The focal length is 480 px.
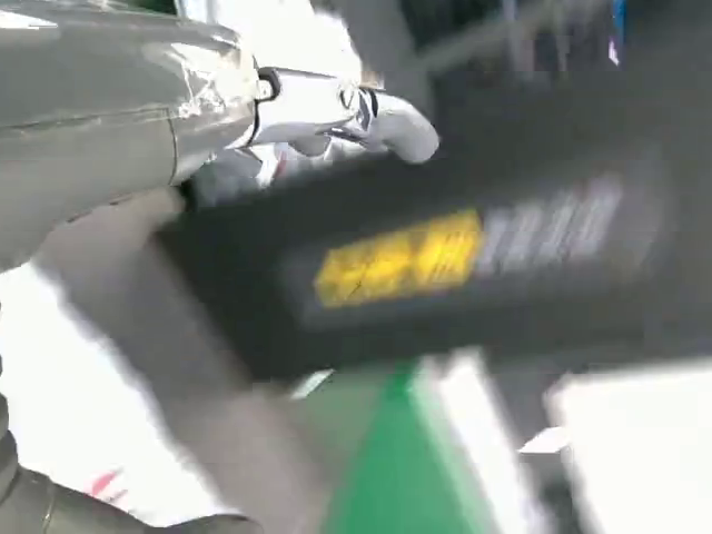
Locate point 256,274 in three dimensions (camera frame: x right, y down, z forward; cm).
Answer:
(-6.4, 0.5, 29.9)

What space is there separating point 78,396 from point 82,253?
3.41 inches

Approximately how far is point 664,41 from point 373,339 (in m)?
0.200

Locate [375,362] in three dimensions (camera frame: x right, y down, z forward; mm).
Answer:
(12, 61, 305)

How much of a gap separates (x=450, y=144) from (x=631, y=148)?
7.3 cm

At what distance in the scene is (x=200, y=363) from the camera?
337 millimetres

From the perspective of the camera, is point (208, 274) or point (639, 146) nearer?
point (639, 146)

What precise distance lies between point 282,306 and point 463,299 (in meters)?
0.115

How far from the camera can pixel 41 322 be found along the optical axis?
0.247 m

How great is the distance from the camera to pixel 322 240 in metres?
0.271

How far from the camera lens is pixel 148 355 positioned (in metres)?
0.303

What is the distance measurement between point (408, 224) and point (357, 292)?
0.055m

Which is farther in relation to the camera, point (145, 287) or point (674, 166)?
point (145, 287)

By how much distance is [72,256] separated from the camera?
0.900ft

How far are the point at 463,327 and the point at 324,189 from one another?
4.29 inches

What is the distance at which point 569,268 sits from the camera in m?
0.236

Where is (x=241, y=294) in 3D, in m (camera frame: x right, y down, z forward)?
(-0.076, 0.018, 0.312)

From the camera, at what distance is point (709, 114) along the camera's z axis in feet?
0.619

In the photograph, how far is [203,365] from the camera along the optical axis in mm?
338

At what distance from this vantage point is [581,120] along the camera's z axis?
203 mm
